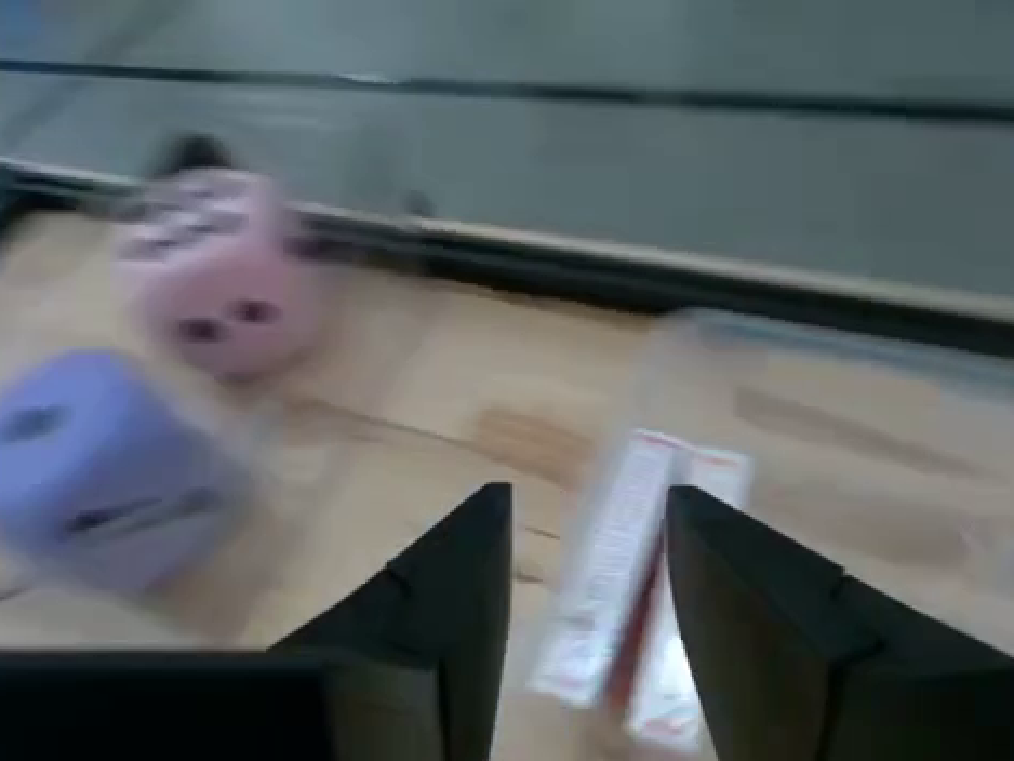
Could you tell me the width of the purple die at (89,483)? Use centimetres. 10.4 centimetres.
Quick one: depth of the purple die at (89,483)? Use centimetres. 27.0 centimetres.
